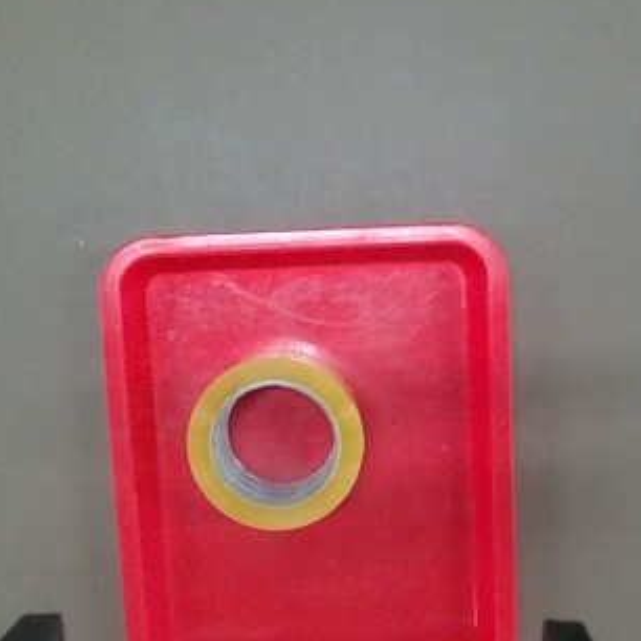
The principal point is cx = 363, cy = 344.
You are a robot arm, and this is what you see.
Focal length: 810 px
in camera coordinates (x right, y down, z forward), what is the position of the tape? use mm.
=> (-100, 78, 515)
